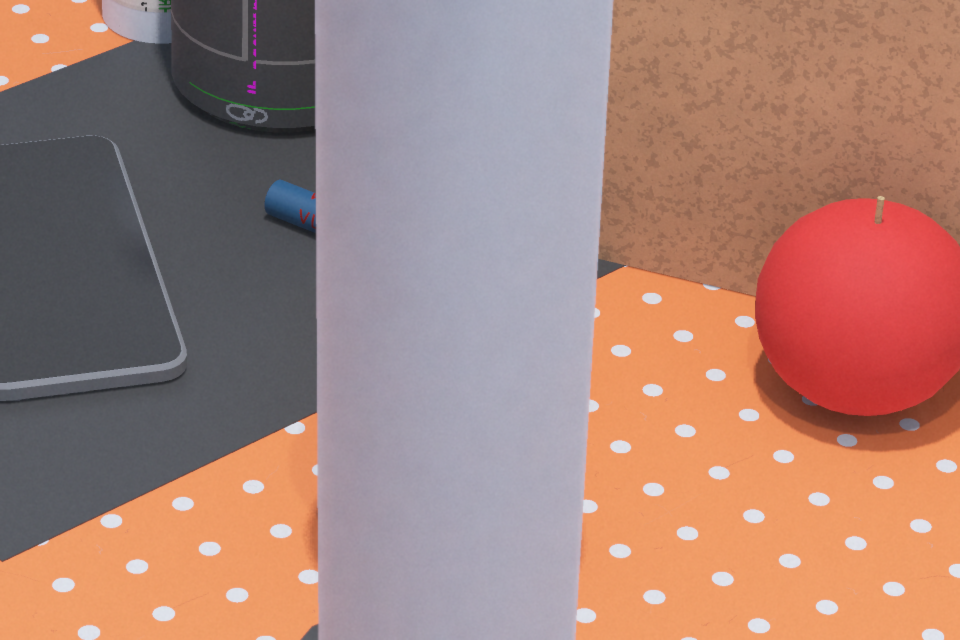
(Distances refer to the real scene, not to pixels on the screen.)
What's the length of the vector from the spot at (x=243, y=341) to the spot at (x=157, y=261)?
~0.2 feet
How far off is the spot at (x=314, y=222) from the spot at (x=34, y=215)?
~0.3 feet
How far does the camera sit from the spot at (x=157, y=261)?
~4.2 feet
